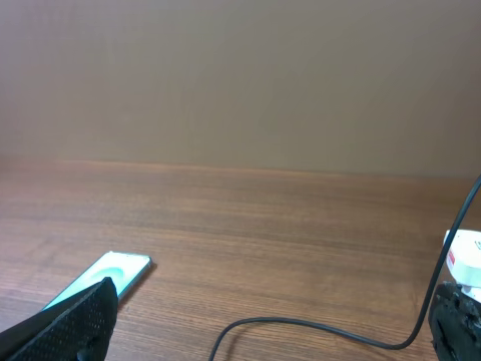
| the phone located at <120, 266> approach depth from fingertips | 23.7cm |
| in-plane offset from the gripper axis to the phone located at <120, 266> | left by 18.6cm, down by 18.5cm |
